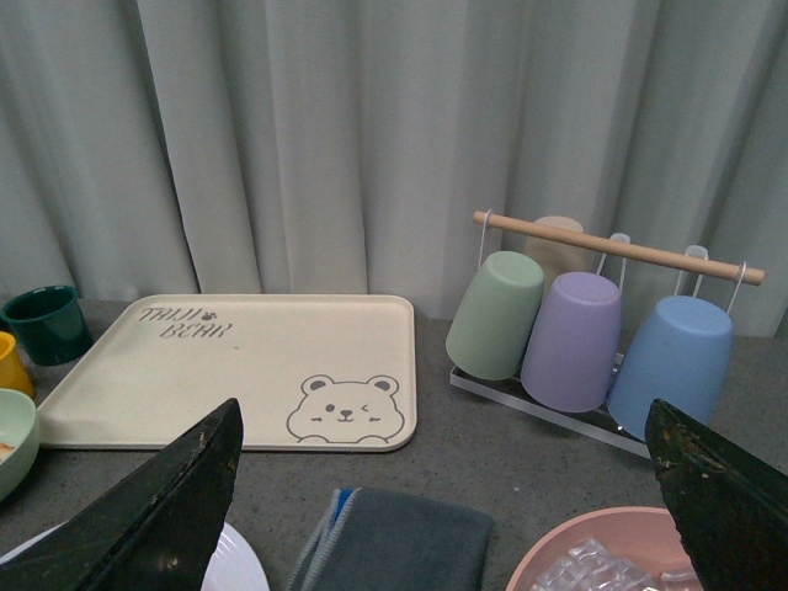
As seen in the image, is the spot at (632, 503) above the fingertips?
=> No.
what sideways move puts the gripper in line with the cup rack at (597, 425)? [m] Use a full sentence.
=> The lateral offset of the cup rack at (597, 425) from the gripper fingertips is 0.187 m to the right.
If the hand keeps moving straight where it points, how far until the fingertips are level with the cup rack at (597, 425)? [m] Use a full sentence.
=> Along the gripper's pointing direction, the cup rack at (597, 425) lies ahead of the fingertips by 0.272 m.
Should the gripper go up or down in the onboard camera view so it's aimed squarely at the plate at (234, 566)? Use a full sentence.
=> As shown by the wrist cam, the gripper reaches the plate at (234, 566) in aim by moving down.
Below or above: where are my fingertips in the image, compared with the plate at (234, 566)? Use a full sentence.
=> In the image, the fingertips are above the plate at (234, 566).
